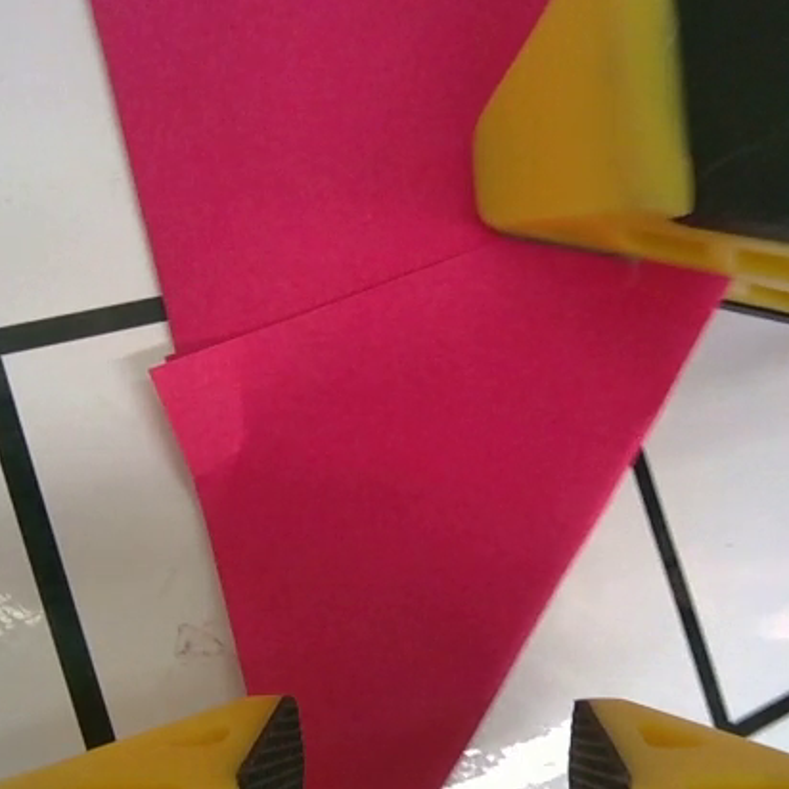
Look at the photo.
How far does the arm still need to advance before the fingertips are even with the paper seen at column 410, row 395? Approx. 4.5 centimeters
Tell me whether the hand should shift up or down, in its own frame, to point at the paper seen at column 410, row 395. Up
